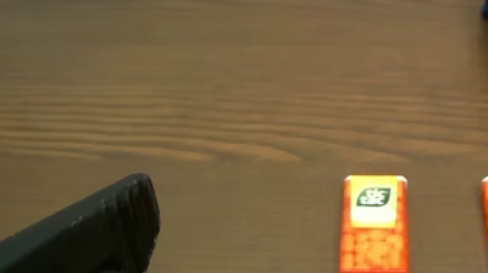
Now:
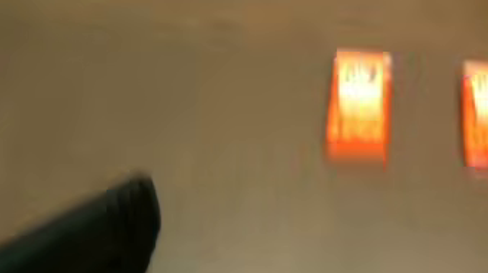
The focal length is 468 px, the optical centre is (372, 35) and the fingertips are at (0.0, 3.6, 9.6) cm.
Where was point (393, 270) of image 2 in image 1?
out of view
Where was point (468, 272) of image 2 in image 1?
out of view
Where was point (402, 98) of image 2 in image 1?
[420, 217]
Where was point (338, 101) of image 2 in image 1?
[351, 225]
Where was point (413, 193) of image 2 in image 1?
out of view
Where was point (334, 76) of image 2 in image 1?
[345, 200]
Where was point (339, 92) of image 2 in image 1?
[350, 216]
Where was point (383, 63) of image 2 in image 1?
[396, 183]
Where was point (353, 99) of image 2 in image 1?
[366, 223]
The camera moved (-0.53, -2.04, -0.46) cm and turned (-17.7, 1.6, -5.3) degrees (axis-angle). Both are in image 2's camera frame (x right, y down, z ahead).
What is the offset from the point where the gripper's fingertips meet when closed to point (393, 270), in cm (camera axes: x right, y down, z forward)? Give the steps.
In image 1: out of view, so can't triangulate
Depth: about 24.1 cm
Right of the camera = (x - centre x) * depth / focal length = (393 - 372) * 24.1 / 468 = 1.1 cm
Down from the camera = (y - centre y) * depth / focal length = (270 - 35) * 24.1 / 468 = 12.1 cm
Offset = (right, down, depth) - fingertips = (1.1, 12.1, 24.1) - (0.0, 3.6, 9.6) = (1.1, 8.5, 14.5) cm
Between the fingers? no
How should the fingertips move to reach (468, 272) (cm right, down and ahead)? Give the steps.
In image 1: out of view, so can't triangulate
Depth: about 24.4 cm
Right of the camera = (x - centre x) * depth / focal length = (468 - 372) * 24.4 / 468 = 5.0 cm
Down from the camera = (y - centre y) * depth / focal length = (272 - 35) * 24.4 / 468 = 12.4 cm
Offset = (right, down, depth) - fingertips = (5.0, 12.4, 24.4) - (0.0, 3.6, 9.6) = (5.0, 8.8, 14.8) cm
Between the fingers? no
